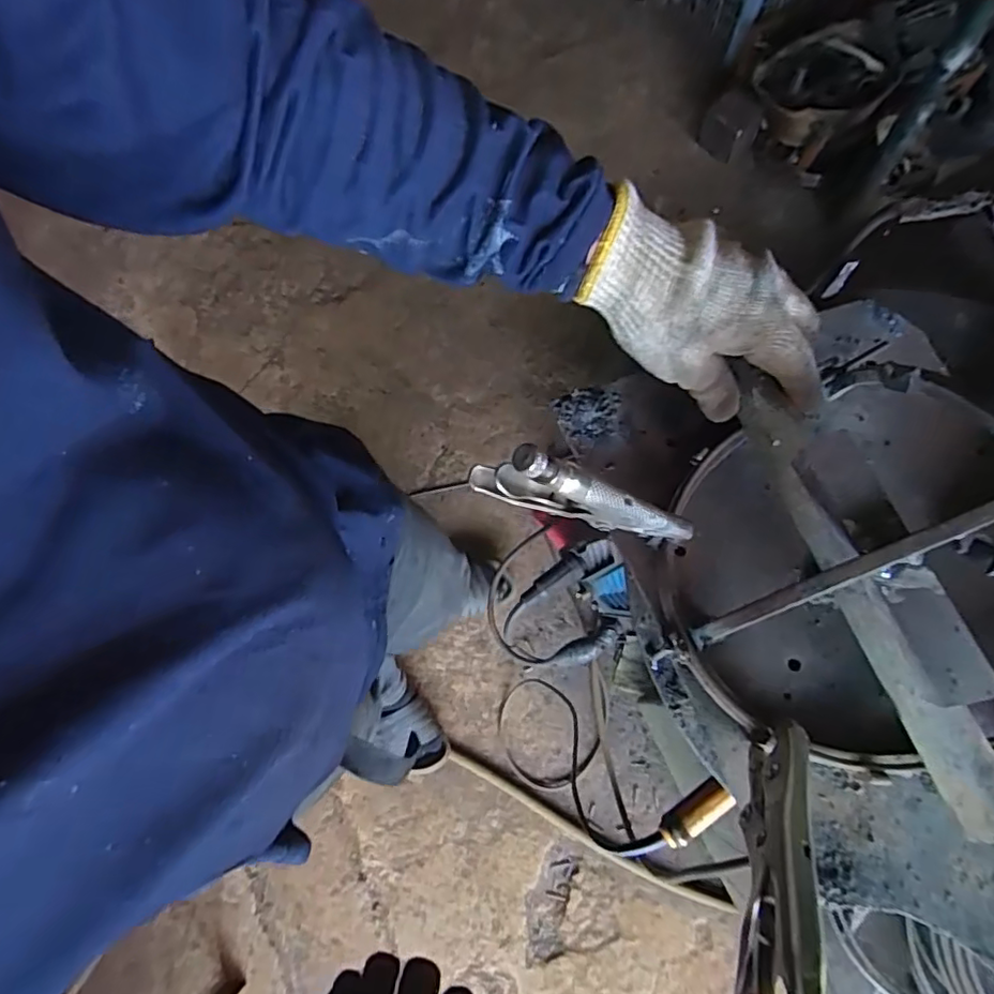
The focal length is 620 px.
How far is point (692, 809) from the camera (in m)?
0.622
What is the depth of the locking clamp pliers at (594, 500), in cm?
31.4
